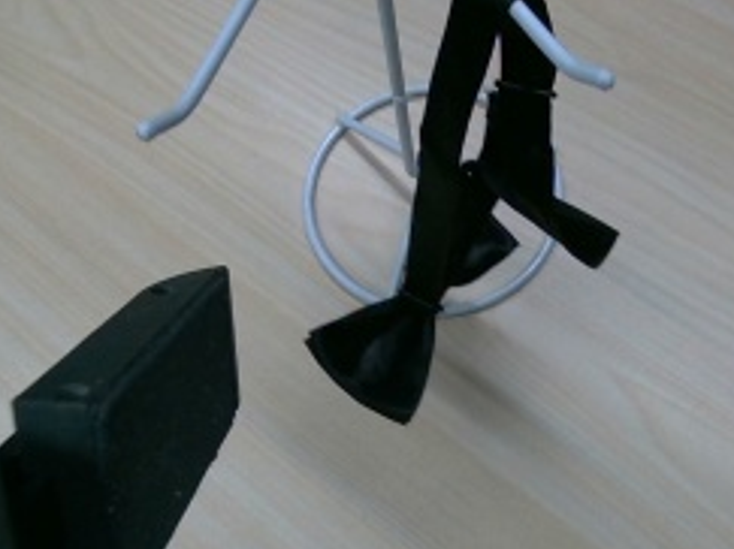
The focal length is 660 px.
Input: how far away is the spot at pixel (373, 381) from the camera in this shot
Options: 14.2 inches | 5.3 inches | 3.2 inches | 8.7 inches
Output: 8.7 inches
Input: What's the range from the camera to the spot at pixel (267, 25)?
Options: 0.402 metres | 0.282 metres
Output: 0.402 metres
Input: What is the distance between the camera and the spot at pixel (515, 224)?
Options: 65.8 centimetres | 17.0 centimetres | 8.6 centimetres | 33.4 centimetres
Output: 33.4 centimetres
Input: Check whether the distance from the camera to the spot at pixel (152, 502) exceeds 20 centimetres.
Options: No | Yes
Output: No
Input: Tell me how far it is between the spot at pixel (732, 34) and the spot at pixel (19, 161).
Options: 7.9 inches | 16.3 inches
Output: 16.3 inches
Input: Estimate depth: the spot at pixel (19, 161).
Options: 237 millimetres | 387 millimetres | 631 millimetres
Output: 387 millimetres
